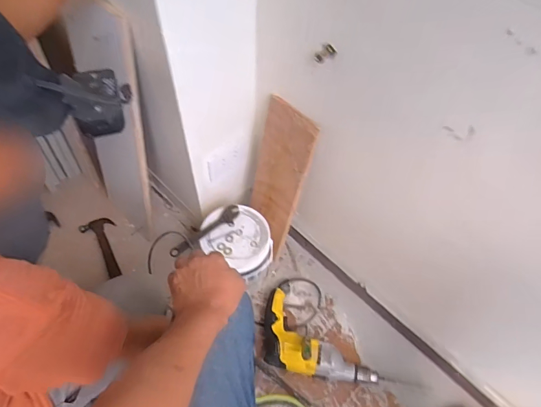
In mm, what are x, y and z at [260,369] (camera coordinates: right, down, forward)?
(-24, 398, 899)

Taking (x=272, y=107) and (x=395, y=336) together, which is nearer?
(x=272, y=107)

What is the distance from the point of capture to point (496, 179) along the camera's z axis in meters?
0.728

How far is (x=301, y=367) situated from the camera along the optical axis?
894 mm

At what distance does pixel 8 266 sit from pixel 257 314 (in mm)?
693

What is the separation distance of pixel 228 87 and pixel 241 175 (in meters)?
0.304

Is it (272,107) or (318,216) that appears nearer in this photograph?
(272,107)

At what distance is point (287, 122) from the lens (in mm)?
804

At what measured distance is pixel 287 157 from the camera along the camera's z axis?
0.856 metres

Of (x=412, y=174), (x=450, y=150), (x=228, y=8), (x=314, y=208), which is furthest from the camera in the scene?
(x=314, y=208)

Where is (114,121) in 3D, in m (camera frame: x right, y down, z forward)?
(-0.169, -0.089, 0.404)

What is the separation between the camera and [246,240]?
2.951ft

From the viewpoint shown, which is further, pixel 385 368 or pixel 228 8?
pixel 385 368

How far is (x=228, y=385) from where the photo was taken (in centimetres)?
49.5

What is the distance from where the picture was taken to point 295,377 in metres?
0.926

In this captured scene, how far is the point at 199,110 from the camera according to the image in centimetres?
76.3

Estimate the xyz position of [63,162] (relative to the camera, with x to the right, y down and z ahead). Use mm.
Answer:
(-639, -127, 1153)

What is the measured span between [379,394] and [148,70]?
0.903 m

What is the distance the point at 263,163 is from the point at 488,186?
48.6 cm

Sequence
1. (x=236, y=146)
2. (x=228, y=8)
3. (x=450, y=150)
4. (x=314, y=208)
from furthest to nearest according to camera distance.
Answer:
(x=314, y=208) > (x=236, y=146) > (x=450, y=150) > (x=228, y=8)

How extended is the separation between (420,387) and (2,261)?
3.084 feet

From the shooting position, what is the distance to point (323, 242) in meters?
1.053

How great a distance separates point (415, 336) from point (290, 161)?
1.785ft
